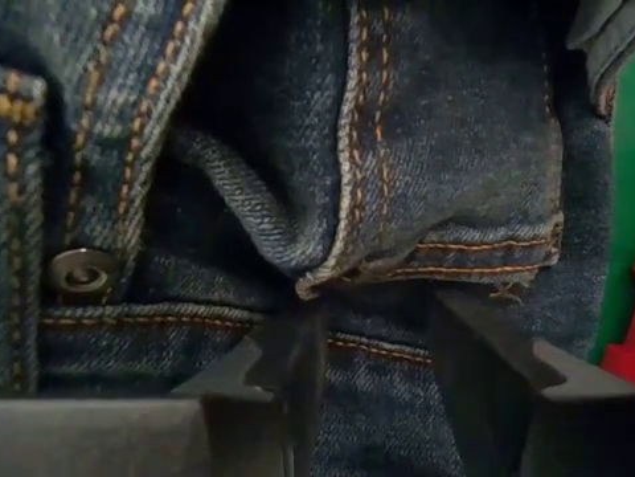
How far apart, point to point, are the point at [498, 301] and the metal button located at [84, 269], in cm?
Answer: Roughly 9.3 centimetres in a straight line.
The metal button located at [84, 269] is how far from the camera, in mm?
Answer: I'd say 78 millimetres.
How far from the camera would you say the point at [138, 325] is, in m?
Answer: I'd say 0.084 metres.
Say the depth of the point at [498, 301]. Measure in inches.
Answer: It's 4.2 inches away.
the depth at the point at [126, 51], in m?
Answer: Depth: 0.064 metres.
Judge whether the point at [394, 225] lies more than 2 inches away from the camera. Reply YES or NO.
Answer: YES
